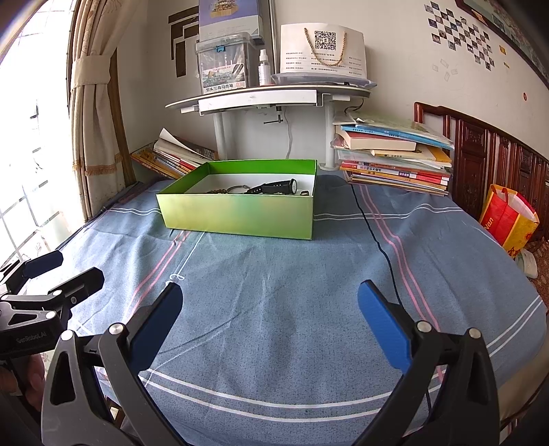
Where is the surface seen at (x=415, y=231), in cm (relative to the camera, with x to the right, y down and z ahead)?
(24.6, 1.4, 30.0)

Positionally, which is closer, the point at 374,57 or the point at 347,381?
the point at 347,381

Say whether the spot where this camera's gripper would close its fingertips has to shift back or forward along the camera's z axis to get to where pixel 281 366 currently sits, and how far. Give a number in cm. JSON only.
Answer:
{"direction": "forward", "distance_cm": 2.9}

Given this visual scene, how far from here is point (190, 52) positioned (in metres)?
0.526

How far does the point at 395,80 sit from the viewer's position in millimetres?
498

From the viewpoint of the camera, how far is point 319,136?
0.645m

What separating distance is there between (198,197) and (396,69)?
73.7cm

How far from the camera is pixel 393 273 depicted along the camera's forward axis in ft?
0.777

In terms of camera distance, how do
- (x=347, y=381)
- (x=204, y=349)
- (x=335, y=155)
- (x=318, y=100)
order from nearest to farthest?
(x=347, y=381), (x=204, y=349), (x=318, y=100), (x=335, y=155)

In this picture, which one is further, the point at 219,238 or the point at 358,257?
the point at 219,238

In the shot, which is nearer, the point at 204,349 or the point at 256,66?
the point at 204,349

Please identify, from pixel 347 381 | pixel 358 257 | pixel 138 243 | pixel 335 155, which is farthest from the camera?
pixel 335 155

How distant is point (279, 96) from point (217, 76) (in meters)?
0.240

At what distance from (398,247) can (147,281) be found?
368 mm

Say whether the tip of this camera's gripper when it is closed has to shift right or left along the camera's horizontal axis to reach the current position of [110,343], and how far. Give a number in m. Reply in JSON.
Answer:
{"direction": "left", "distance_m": 0.057}

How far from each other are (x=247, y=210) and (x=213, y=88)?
399 millimetres

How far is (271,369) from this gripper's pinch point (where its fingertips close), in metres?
0.099

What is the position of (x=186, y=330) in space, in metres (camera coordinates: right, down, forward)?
(-0.091, 0.116, 0.193)

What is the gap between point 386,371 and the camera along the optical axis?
13.6cm

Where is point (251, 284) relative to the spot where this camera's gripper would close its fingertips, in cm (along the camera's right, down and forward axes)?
(-2.6, 3.9, 12.3)

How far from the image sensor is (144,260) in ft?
0.959

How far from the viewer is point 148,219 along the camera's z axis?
402mm

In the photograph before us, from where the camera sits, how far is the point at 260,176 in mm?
492

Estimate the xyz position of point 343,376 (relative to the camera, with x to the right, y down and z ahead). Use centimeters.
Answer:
(6.3, 13.5, 14.2)

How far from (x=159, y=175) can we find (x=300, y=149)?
1.650ft

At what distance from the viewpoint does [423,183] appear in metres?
0.425
